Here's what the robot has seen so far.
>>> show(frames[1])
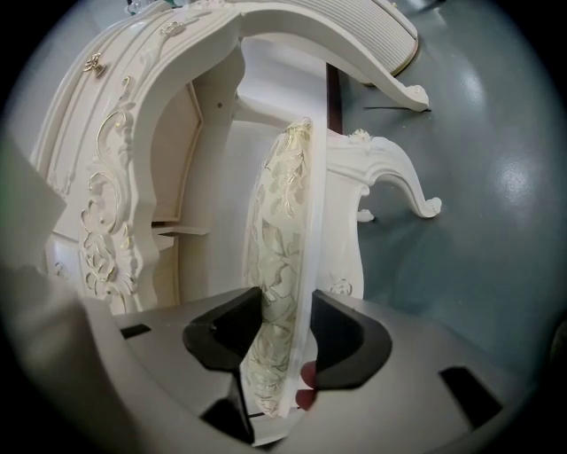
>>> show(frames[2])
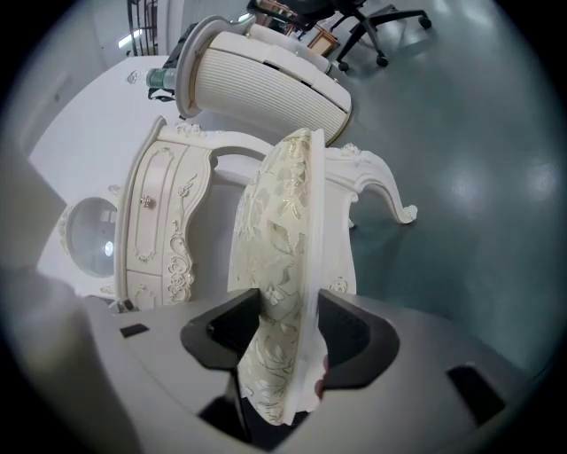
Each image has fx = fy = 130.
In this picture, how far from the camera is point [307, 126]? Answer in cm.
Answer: 55.1 centimetres
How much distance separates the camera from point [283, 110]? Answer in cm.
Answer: 47.8 centimetres
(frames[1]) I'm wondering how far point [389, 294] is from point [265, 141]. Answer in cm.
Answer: 64.5 centimetres
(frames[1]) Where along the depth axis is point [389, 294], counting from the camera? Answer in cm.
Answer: 29.4 centimetres
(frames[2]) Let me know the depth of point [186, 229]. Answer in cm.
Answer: 32.3 centimetres
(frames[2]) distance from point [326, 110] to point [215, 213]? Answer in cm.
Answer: 76.7 centimetres
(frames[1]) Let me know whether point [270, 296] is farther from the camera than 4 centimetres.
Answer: yes
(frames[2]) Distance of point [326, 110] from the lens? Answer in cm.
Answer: 48.8 centimetres
